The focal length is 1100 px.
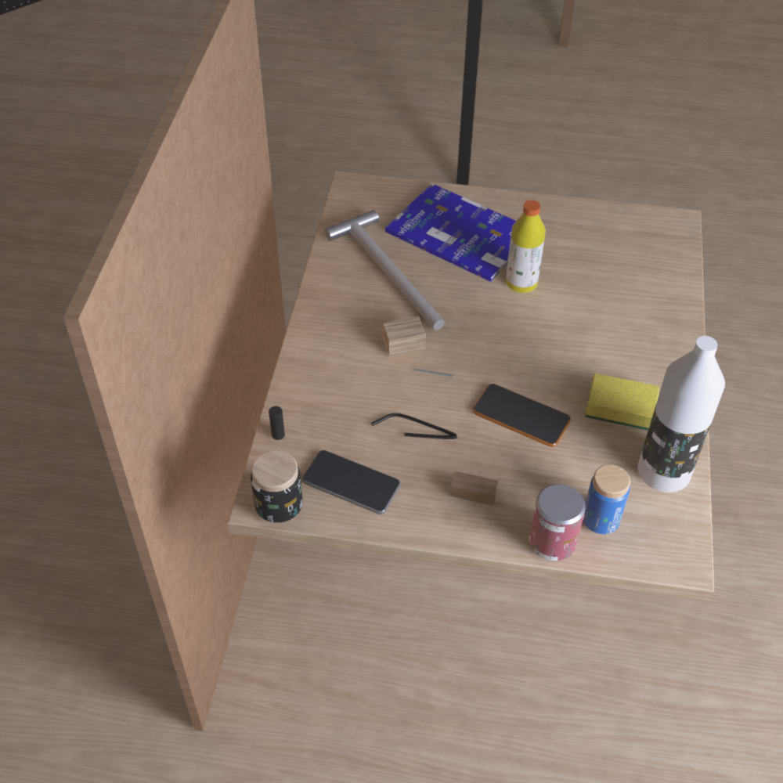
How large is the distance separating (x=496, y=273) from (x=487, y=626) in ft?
2.952

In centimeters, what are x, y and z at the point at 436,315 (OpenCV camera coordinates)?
(8.3, -14.0, 201.4)

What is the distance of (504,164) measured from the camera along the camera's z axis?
12.072 feet

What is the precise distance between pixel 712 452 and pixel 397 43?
6.897 feet

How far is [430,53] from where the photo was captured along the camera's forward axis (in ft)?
13.461

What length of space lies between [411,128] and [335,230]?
1.754m

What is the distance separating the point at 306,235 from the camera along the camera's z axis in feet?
11.302

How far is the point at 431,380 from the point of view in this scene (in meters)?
1.944

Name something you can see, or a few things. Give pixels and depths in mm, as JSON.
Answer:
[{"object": "block", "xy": [404, 336], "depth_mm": 1957}, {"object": "book", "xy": [456, 231], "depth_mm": 2183}]

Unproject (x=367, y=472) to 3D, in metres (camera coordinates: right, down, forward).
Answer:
(-0.039, 0.133, 1.804)

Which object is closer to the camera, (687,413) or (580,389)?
(687,413)

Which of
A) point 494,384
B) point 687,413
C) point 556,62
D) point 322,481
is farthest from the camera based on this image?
point 556,62

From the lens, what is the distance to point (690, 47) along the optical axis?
4143mm

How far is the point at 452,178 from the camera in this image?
11.908 feet

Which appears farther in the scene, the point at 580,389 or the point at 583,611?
the point at 583,611

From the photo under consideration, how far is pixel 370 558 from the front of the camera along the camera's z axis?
268.6cm

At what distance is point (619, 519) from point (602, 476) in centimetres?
9.3

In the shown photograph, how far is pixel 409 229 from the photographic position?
86.07 inches
